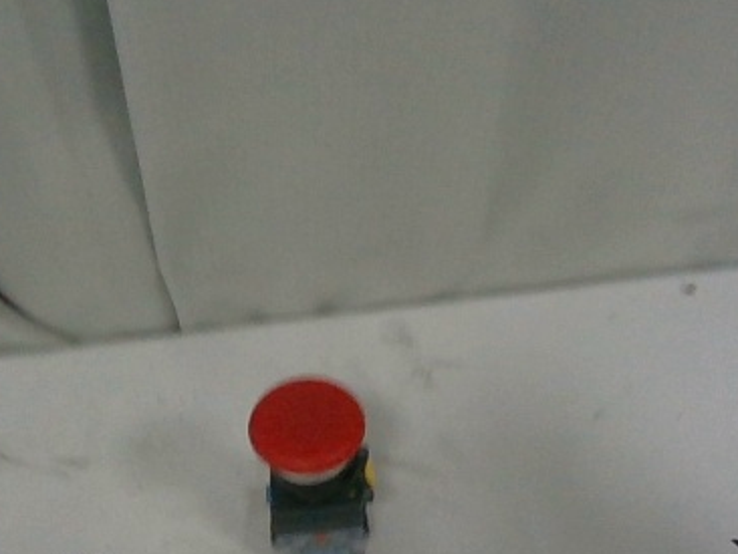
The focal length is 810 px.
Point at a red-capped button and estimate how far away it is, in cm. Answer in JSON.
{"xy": [309, 424], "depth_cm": 26.2}
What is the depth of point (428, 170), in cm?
31.1
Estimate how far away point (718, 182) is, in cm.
33.8
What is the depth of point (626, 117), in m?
0.30
